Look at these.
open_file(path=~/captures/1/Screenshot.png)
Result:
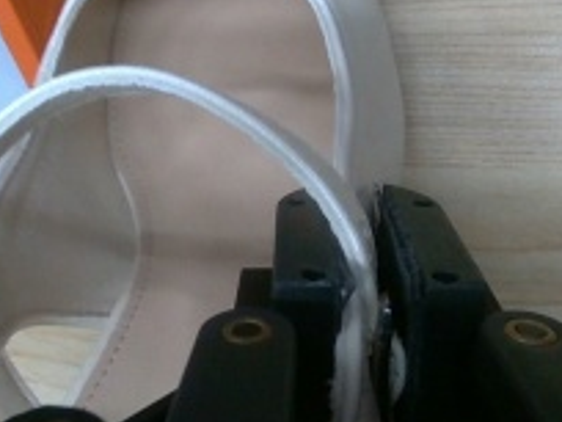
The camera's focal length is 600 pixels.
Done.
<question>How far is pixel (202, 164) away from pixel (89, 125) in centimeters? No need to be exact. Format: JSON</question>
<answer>{"estimate_cm": 3}</answer>
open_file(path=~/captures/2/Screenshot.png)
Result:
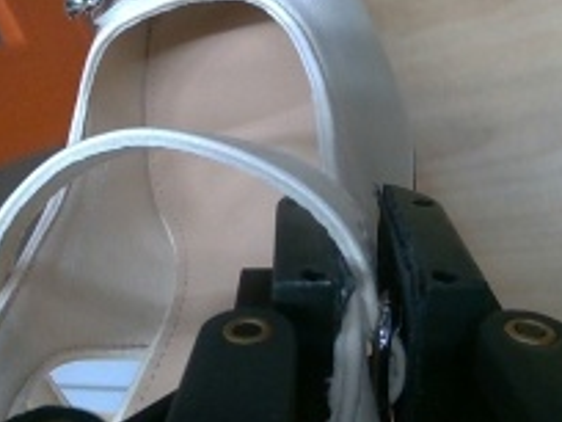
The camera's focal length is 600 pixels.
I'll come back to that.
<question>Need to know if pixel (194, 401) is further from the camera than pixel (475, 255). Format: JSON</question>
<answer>{"estimate": false}</answer>
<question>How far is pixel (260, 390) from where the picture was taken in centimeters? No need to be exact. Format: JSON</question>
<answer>{"estimate_cm": 6}</answer>
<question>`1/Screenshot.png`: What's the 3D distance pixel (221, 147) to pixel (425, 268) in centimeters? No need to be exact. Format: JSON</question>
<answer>{"estimate_cm": 8}</answer>
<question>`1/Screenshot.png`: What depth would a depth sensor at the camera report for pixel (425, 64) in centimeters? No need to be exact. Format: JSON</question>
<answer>{"estimate_cm": 15}</answer>
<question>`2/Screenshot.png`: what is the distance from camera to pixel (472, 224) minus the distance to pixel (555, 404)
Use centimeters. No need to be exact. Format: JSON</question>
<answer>{"estimate_cm": 16}</answer>
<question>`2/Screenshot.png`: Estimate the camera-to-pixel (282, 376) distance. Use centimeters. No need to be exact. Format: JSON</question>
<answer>{"estimate_cm": 6}</answer>
